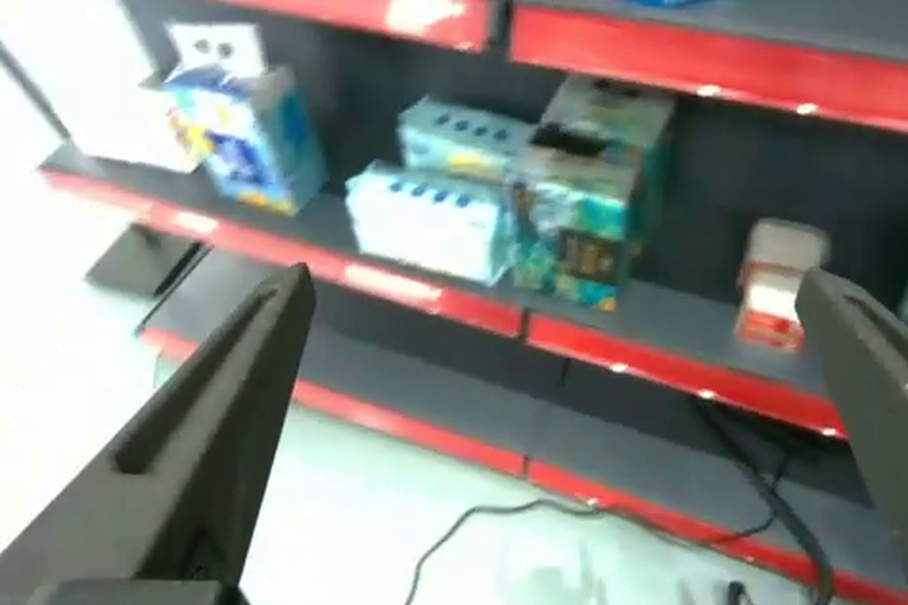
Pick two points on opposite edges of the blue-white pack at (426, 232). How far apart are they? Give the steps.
True size ≈ 12.0 cm
Opposite edges: (419, 267), (440, 174)
Apparent size = sqrt((440 - 419)^2 + (267 - 174)^2) = 95 px
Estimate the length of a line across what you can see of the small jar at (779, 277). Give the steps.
True size ≈ 15.0 cm
Opposite edges: (763, 342), (793, 223)
Apparent size = sqrt((793 - 763)^2 + (342 - 223)^2) = 123 px
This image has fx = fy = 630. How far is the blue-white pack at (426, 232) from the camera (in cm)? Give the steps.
Distance from the camera = focal length * true size / apparent size = 630 * 12.0 / 95 = 79.6 cm
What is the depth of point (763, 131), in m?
0.75
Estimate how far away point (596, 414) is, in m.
1.07
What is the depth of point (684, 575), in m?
1.06
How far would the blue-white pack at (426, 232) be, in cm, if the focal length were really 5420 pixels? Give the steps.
Distance from the camera = focal length * true size / apparent size = 5420 * 12.0 / 95 = 684.6 cm
